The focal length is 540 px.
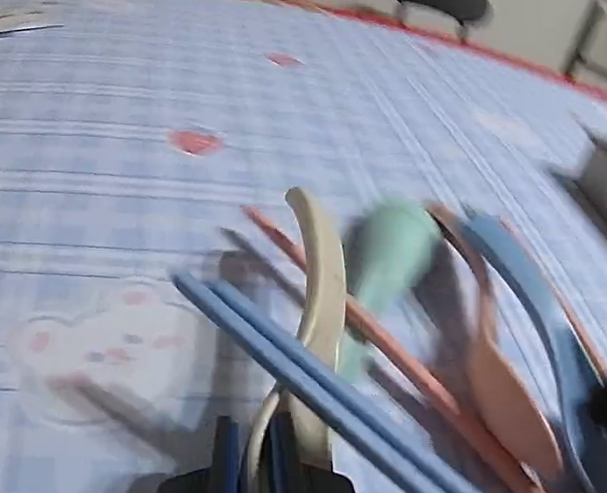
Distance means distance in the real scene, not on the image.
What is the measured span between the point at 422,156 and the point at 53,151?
0.21 m

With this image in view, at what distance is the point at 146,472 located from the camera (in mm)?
130

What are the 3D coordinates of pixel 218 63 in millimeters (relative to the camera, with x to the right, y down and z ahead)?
(-58, -131, 361)

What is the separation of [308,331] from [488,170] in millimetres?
250

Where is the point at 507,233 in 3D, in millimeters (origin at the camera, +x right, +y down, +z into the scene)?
(90, -7, 225)

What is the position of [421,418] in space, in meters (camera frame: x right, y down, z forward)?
(0.041, 0.057, 0.170)

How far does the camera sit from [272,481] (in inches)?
3.88

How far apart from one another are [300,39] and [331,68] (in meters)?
0.06

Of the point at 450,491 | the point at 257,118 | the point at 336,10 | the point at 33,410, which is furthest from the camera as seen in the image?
the point at 336,10

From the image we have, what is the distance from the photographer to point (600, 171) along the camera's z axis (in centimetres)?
35.2

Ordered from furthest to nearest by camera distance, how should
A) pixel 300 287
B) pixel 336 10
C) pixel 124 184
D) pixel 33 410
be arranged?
1. pixel 336 10
2. pixel 124 184
3. pixel 300 287
4. pixel 33 410

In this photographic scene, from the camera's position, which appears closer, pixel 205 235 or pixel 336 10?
pixel 205 235

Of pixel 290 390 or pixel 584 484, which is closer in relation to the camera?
pixel 290 390

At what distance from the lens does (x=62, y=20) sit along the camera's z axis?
14.75 inches

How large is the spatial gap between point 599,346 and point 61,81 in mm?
330

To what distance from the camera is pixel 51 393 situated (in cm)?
14.0

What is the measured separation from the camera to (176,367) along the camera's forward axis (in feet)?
0.53

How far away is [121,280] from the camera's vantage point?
0.597 feet

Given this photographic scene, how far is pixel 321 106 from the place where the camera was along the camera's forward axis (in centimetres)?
34.4

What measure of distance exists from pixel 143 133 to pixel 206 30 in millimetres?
198

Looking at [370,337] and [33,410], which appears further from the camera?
[370,337]

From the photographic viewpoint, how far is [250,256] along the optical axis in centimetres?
20.9

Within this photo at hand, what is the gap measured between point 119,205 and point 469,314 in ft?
0.51
